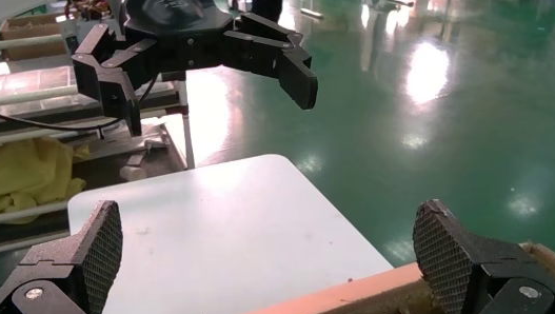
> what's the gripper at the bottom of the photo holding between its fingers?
nothing that i can see
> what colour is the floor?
the floor is green.
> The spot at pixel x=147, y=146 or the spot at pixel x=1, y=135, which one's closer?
The spot at pixel x=1, y=135
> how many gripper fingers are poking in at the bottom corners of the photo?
there are two, one in each bottom corner.
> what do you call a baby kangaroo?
a baby kangaroo is called a joey.
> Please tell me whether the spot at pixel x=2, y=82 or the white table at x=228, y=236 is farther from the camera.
The spot at pixel x=2, y=82
